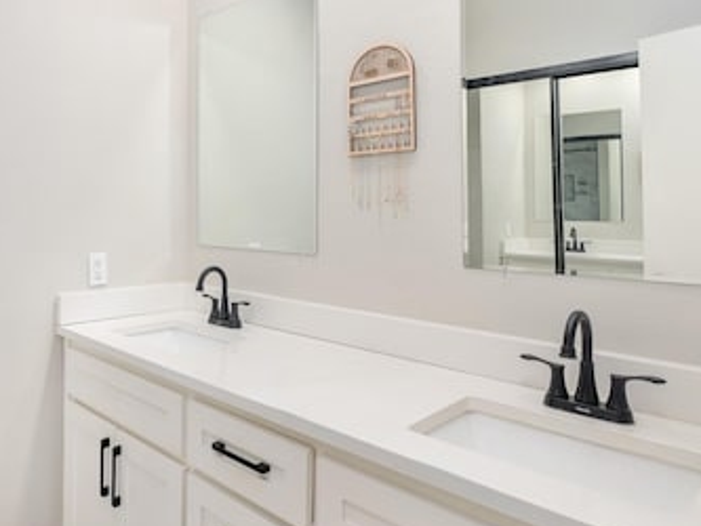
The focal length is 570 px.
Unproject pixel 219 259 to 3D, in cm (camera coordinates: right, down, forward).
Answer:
(-51, -1, 213)

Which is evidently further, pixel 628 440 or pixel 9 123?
pixel 9 123

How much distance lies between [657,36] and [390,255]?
30.9 inches

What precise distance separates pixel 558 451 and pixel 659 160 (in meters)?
0.62

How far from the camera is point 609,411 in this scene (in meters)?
1.26

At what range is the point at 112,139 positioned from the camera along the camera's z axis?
1921mm

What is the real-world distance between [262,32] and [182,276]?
3.27 feet

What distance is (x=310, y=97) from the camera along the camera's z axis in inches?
71.8

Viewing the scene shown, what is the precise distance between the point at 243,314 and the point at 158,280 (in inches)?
15.5

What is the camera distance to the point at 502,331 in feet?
4.94

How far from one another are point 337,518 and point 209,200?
135cm

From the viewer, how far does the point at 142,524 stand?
1.53 meters

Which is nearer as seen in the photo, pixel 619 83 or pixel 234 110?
pixel 619 83

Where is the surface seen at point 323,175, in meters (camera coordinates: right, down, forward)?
(-0.10, -0.28, 1.81)

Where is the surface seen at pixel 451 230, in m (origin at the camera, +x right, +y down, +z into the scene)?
(0.24, -0.09, 1.56)

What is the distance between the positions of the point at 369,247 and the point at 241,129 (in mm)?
699

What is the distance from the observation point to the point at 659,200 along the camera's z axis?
131 cm

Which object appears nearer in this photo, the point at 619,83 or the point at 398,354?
the point at 619,83

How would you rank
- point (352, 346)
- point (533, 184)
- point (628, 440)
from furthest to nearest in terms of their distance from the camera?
point (352, 346) > point (533, 184) > point (628, 440)

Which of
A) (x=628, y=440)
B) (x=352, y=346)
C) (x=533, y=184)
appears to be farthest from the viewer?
(x=352, y=346)

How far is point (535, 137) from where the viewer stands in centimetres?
144

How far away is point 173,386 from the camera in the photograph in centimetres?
141

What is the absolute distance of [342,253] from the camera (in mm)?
1780
